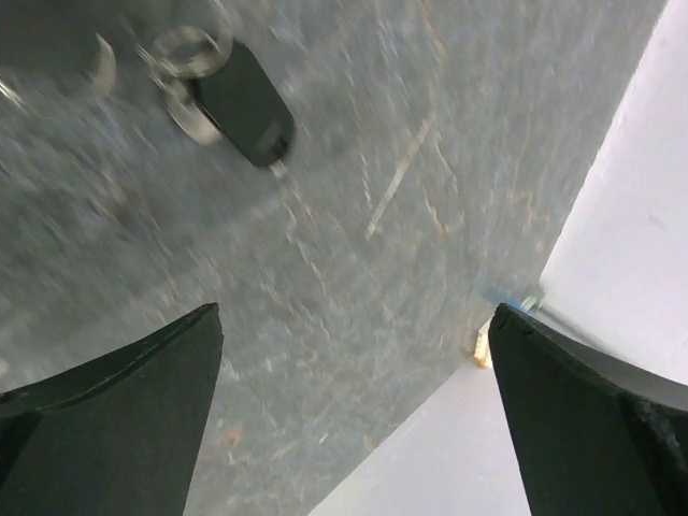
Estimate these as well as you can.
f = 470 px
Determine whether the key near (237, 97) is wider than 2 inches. No.
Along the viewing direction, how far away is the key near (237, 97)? 5.4 inches.
